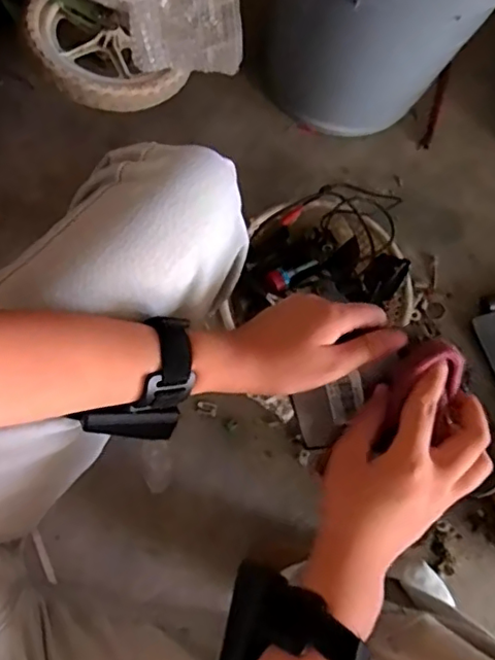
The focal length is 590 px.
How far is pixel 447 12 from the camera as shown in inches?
26.16

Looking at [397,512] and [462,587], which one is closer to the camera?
[397,512]

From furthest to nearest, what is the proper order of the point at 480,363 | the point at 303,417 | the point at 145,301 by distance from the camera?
the point at 480,363
the point at 303,417
the point at 145,301

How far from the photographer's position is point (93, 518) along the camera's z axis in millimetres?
817

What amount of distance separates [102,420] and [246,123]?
25.74 inches

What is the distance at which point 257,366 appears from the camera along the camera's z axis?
0.41m

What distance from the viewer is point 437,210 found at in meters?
0.97

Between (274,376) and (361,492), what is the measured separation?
9.1 centimetres

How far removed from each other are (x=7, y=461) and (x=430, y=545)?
65.8 centimetres

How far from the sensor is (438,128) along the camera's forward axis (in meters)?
0.97

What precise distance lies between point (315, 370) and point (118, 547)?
526mm

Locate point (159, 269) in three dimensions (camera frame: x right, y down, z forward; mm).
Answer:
(-63, -43, 400)

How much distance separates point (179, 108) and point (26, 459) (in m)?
0.62

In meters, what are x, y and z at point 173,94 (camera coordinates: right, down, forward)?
(-0.114, -0.358, 0.852)

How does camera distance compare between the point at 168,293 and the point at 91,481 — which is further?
the point at 91,481

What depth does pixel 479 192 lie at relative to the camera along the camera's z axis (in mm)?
978

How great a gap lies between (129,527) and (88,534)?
0.184 ft

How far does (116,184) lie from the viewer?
40.6cm

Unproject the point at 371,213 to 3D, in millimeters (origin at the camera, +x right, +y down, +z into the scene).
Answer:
(165, -166, 842)

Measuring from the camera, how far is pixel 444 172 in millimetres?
974

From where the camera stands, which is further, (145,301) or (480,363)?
(480,363)

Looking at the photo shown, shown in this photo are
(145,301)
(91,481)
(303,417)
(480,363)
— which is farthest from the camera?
(480,363)

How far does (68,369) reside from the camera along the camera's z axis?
1.160 feet
